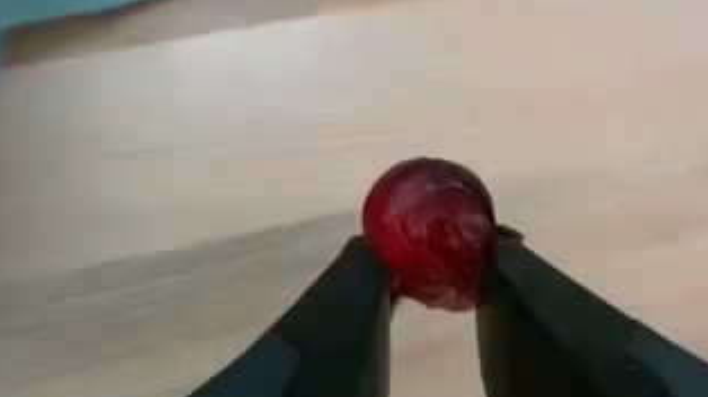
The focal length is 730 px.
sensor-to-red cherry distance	9.7 centimetres.
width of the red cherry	1.8 centimetres.
